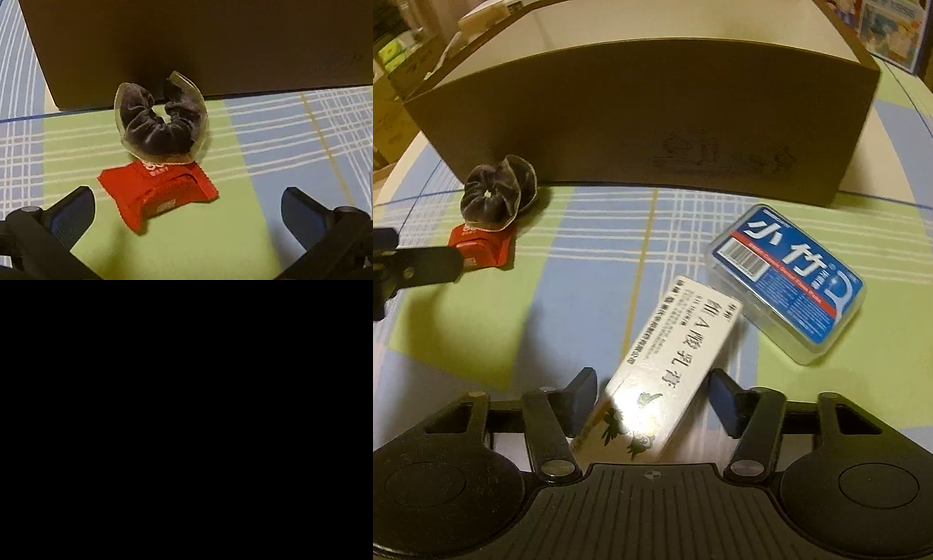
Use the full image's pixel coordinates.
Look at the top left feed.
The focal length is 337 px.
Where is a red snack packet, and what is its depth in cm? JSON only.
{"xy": [159, 189], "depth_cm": 20.4}
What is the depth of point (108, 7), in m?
0.182
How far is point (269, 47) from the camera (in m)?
0.232
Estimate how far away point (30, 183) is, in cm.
21.9
